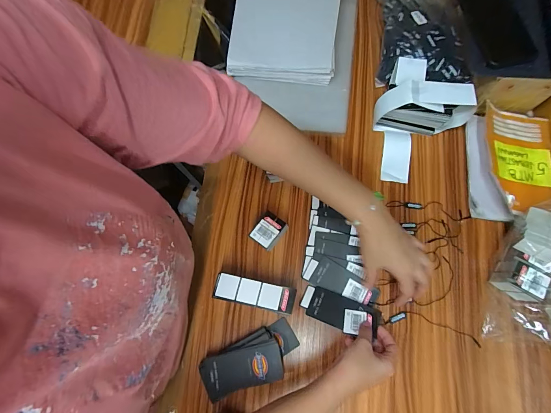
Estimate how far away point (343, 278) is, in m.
0.482
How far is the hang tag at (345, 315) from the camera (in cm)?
46.5
